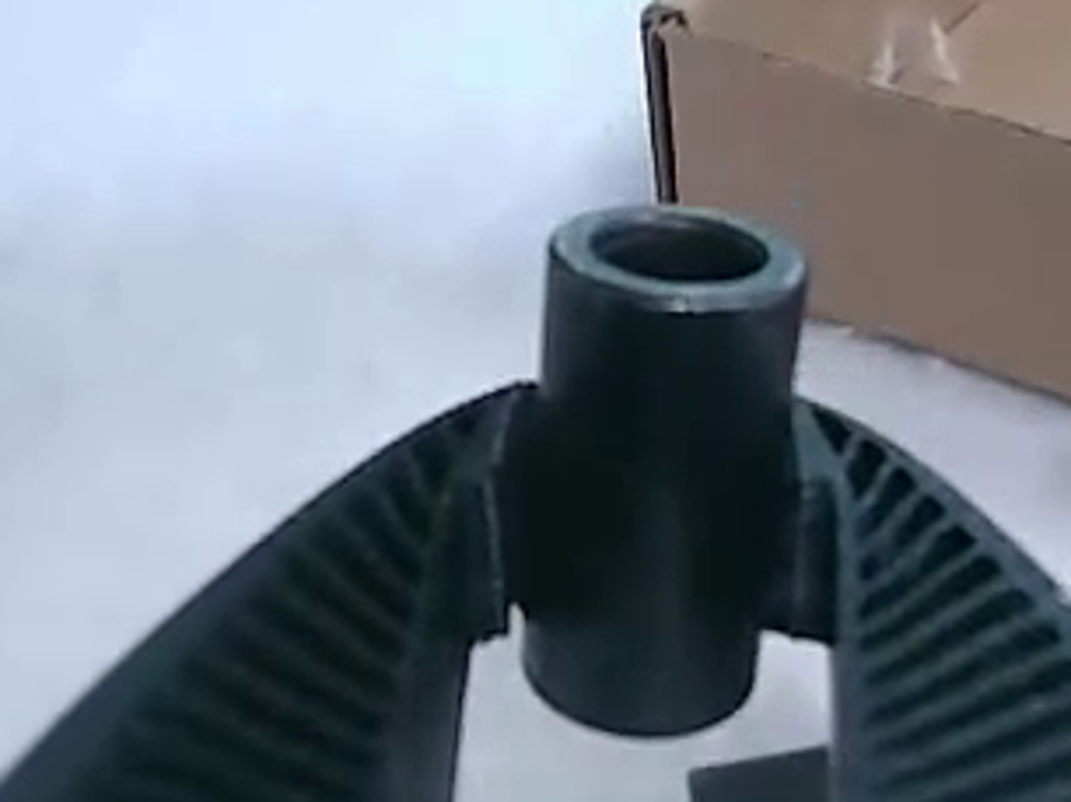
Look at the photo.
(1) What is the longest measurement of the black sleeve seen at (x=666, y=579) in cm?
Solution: around 4.3 cm
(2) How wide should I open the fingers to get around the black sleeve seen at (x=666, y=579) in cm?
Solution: around 2.3 cm
